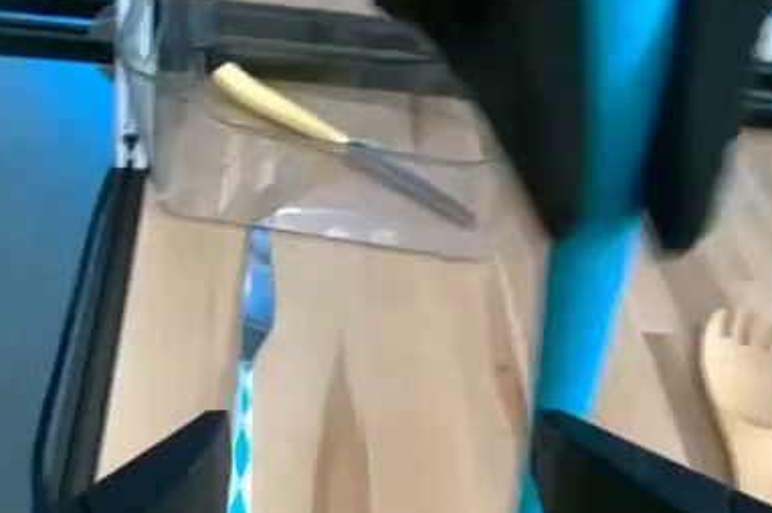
If a curtain were drawn across the photo starting from the right edge, would the blue handle at (643, 21) be hidden before the centre is? -> yes
Which side of the blue handle at (643, 21), right or left from the camera's view, is farther from the yellowish handle at (247, 89) for a hand to reach in? -> right
To move the yellowish handle at (247, 89) farther from the frame's centre, would a right or left pan of the camera help? -> right
If a fog effect that thickens with distance were added to this image, which of the yellowish handle at (247, 89) or the blue handle at (643, 21) would look more washed out? -> the yellowish handle
